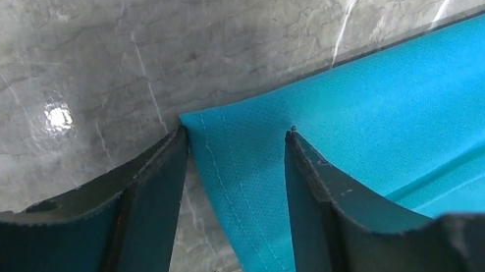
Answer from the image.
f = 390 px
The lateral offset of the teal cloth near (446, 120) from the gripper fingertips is 4 in to the right.
